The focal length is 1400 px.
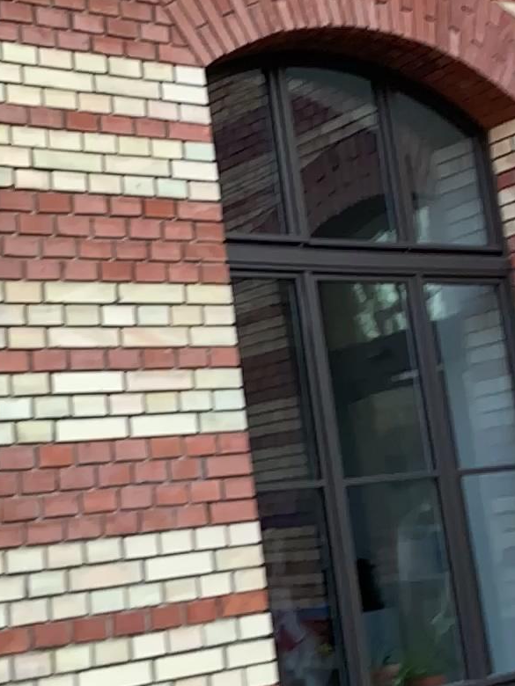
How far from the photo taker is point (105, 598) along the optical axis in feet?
13.6

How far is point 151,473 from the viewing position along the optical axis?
4.33 metres

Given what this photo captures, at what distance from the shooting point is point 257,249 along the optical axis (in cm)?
479

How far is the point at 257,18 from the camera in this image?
15.9ft

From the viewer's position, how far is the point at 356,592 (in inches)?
198

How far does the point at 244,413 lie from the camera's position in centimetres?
466

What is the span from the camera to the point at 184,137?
182 inches

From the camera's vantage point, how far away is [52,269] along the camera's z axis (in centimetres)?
424
